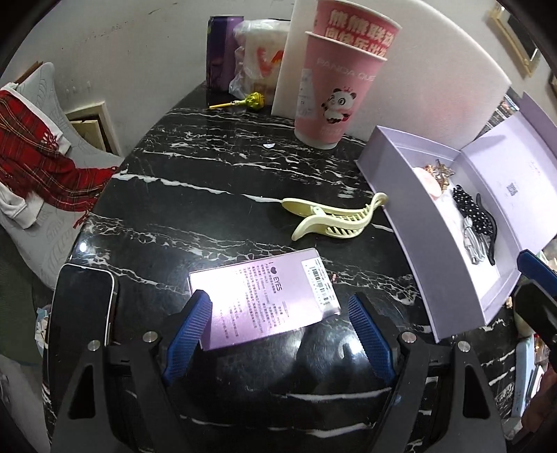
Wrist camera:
distance from camera to the black marble table located at (208, 167)? In millimeters, please. Just the number. -> 196
Guess how far the surface at (255, 190) is from the lens. In millimeters, please. Just the number. -> 190
Determine whether the surface at (385, 352) or the surface at (342, 381) is closer to the camera. -> surface at (385, 352)
Is it more than 300 mm from the camera to the surface at (279, 319)? -> no
Compared with the surface at (150, 169), is the surface at (286, 272) closer to the camera? -> yes
